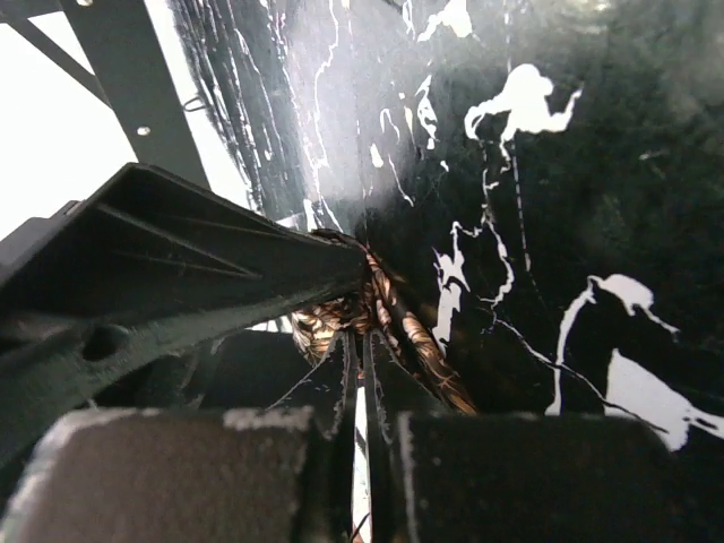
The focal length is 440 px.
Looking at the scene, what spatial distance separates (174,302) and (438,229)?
0.224 ft

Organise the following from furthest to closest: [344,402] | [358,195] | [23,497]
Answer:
[358,195] → [344,402] → [23,497]

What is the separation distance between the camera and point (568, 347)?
75 mm

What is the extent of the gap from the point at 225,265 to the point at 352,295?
4.2 centimetres

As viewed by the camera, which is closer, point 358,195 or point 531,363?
point 531,363

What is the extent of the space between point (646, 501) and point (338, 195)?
133mm

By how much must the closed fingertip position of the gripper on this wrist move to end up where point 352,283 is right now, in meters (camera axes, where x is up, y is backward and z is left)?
(0.017, 0.008, 0.003)

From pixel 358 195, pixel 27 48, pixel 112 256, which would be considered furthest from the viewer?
pixel 27 48

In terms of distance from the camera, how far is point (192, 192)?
12.7cm

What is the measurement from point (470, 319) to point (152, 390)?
0.109 m

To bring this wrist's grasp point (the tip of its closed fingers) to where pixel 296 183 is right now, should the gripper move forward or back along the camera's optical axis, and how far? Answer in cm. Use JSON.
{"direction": "forward", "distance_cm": 5.2}

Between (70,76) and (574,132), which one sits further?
(70,76)

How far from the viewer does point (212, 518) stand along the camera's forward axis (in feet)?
0.098

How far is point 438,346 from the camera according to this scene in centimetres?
12.7

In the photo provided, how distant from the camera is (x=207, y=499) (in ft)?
0.101

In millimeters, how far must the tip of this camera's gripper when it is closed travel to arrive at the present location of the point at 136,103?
296

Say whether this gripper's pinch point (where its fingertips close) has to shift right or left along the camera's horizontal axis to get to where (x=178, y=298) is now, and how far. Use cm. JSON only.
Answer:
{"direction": "left", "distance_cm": 4.7}

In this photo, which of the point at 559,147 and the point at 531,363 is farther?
the point at 531,363

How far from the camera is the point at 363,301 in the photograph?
14.4 centimetres

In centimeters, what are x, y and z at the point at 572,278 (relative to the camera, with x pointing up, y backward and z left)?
(0.0, -6.7, -3.2)

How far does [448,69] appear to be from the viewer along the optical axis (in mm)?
74

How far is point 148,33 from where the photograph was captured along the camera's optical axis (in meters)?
0.310

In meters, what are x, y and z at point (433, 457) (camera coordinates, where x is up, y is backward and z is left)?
(-0.013, -0.033, -0.005)

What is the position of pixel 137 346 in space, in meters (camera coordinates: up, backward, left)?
(-0.017, -0.104, 0.054)

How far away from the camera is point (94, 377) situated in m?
0.099

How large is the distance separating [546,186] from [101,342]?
0.325ft
